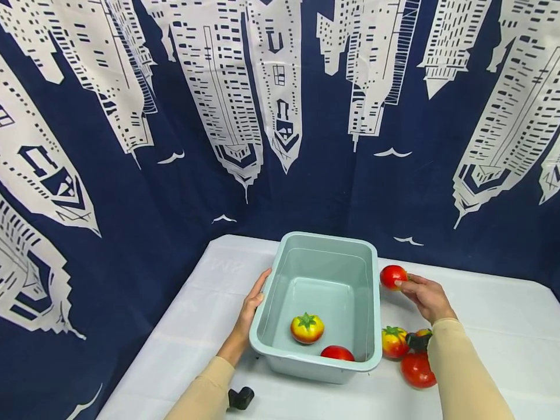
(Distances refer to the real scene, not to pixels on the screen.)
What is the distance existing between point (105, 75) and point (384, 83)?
467 mm

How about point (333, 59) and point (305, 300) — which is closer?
point (333, 59)

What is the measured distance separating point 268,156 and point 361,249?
335 millimetres

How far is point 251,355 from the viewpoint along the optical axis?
61.9cm

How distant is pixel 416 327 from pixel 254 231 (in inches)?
20.84

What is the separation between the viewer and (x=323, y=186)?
2.300 ft

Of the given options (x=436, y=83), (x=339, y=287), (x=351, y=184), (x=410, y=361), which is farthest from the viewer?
(x=339, y=287)

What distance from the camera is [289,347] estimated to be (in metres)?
0.618

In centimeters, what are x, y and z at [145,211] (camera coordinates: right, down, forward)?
(-27.4, 0.5, 59.8)

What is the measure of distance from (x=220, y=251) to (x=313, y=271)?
30.6 cm

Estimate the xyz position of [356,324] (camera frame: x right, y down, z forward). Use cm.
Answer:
(18.6, 30.7, 65.7)

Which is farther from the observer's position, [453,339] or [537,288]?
[537,288]

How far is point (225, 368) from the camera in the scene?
48.5cm

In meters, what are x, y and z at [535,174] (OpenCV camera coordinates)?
(0.509, -0.080, 0.513)

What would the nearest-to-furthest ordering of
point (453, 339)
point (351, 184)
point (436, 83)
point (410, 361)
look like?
point (453, 339), point (436, 83), point (410, 361), point (351, 184)

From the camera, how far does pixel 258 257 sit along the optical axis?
870 millimetres

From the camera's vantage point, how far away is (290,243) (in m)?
0.682

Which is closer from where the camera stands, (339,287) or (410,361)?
(410,361)

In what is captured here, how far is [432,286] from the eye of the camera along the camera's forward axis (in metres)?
0.572

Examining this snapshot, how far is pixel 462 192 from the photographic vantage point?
2.044ft

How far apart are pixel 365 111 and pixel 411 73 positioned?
0.354ft

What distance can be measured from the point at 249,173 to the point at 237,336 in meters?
0.425

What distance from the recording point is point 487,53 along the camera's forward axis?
447mm
